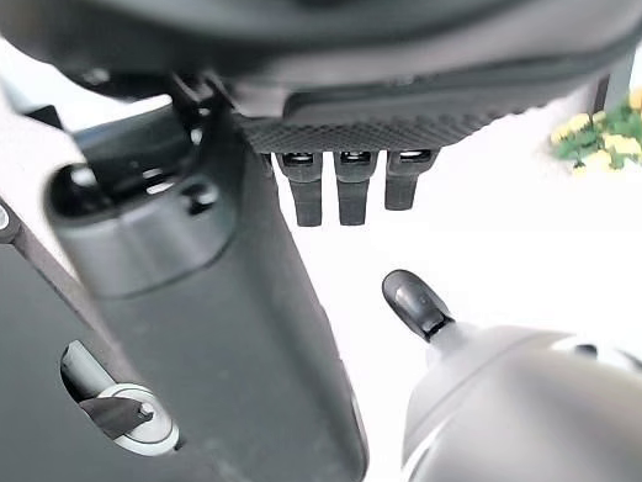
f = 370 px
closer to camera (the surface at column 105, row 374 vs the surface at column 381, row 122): surface at column 381, row 122
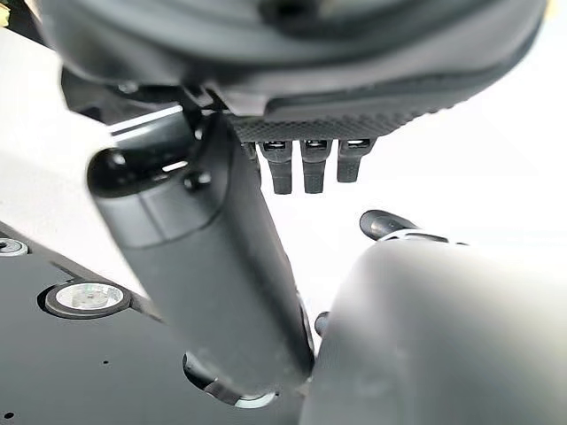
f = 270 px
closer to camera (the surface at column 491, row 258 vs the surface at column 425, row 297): surface at column 425, row 297
